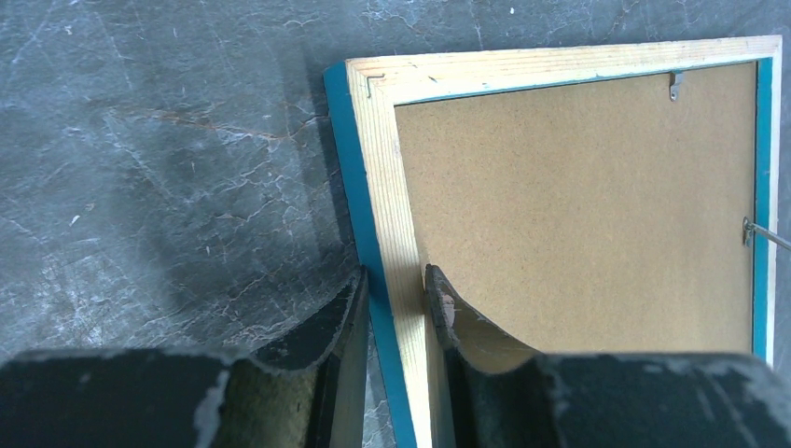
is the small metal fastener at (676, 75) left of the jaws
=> No
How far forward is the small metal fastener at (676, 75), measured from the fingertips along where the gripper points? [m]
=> 0.130 metres
